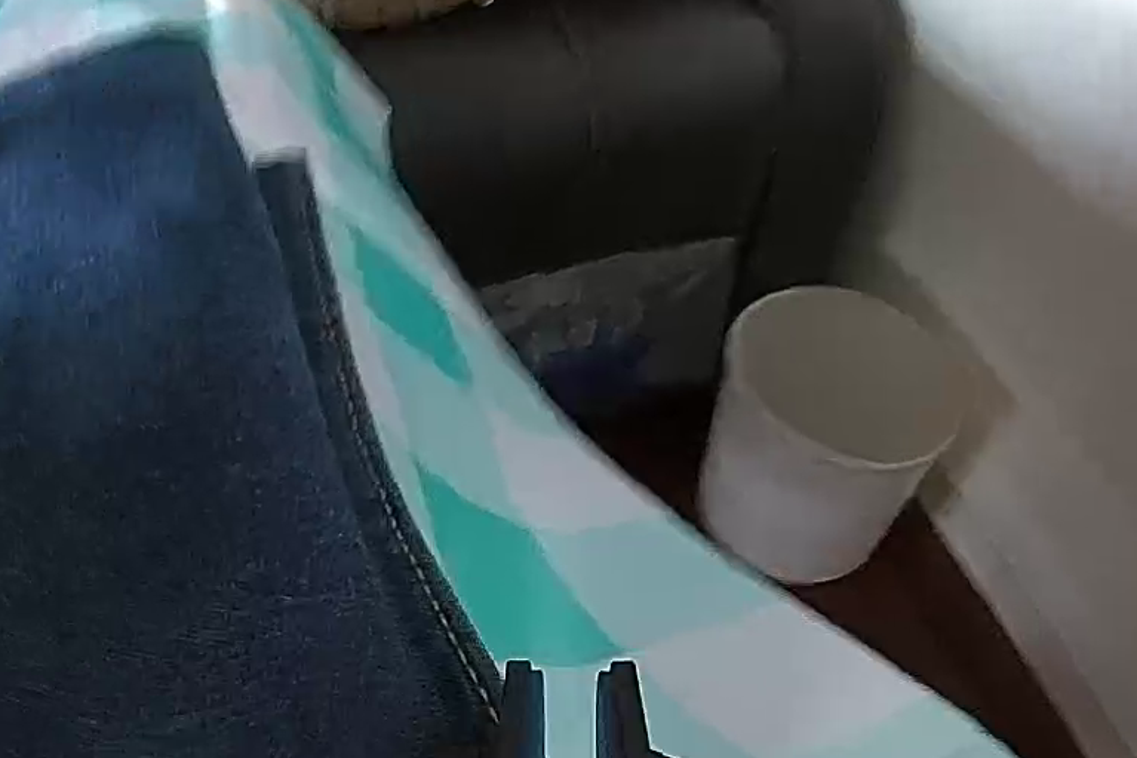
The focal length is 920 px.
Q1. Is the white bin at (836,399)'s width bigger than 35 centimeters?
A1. nope

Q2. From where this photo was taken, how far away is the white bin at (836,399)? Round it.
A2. ~86 centimeters

